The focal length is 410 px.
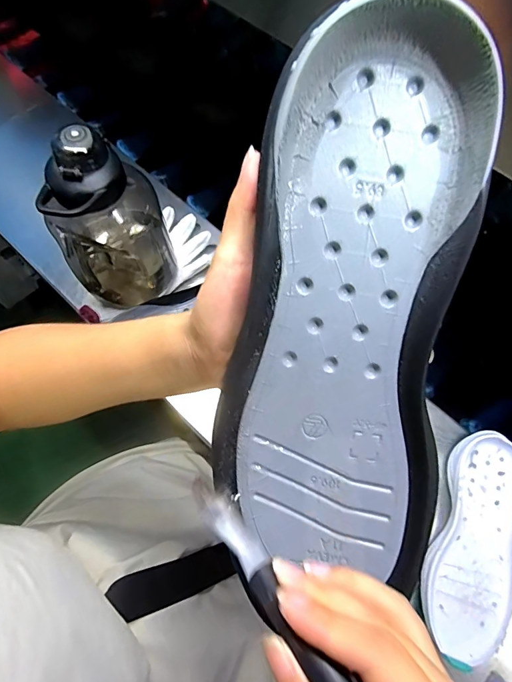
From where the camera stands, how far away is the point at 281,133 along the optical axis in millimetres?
179

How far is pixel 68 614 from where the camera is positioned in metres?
0.228

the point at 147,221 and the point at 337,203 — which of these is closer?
the point at 337,203

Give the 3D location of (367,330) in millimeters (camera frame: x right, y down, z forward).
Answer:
(57, -5, 206)

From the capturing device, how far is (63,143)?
1.348ft

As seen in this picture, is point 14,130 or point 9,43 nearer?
point 14,130

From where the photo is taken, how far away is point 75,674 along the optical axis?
0.665 ft

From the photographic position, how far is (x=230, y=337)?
21.5 cm

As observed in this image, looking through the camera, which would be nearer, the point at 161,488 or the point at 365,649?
the point at 365,649

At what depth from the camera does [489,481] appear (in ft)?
1.455

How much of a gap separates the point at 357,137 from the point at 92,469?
46.9 cm

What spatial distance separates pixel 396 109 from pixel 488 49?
39 mm

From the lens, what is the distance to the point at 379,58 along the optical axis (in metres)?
0.186

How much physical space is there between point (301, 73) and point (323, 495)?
8.06 inches

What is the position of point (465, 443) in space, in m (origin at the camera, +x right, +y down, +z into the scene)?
(0.242, 0.118, 0.458)

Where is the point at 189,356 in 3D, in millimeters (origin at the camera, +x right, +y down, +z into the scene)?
(-37, 9, 232)

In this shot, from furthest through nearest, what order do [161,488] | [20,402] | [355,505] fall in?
[161,488]
[20,402]
[355,505]

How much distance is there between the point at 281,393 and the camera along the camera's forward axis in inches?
8.58

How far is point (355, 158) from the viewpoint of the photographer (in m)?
0.194

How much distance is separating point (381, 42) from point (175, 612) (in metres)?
0.393

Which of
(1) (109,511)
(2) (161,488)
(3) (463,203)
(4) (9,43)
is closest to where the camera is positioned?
(3) (463,203)

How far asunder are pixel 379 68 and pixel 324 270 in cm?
9.0

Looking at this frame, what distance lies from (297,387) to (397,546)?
103mm
